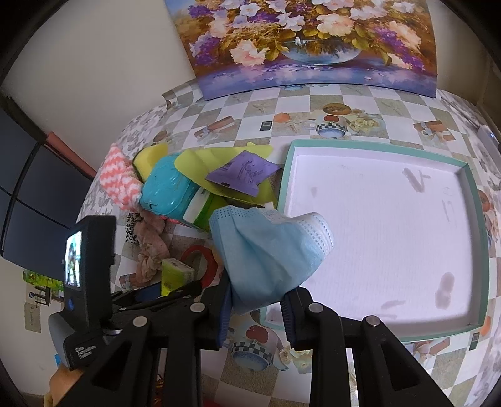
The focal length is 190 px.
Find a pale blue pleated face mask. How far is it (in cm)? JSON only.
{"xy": [269, 250], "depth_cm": 10.4}
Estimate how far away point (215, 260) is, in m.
0.241
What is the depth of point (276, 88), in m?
0.361
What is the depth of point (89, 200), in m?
0.490
